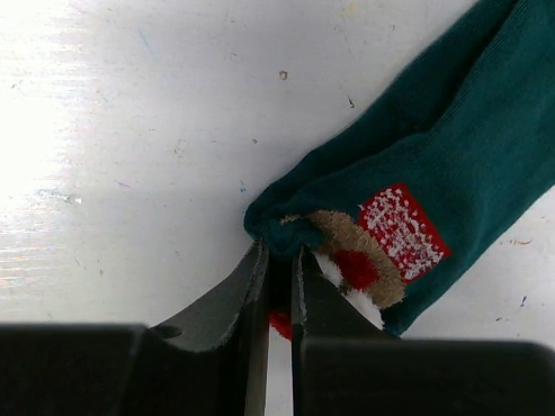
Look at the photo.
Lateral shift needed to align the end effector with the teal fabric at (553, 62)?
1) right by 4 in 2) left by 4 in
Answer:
1
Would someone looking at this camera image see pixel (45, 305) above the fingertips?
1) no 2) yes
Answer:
1
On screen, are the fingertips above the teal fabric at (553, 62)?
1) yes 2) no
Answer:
2
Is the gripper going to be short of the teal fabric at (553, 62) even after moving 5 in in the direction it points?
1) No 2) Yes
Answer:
1
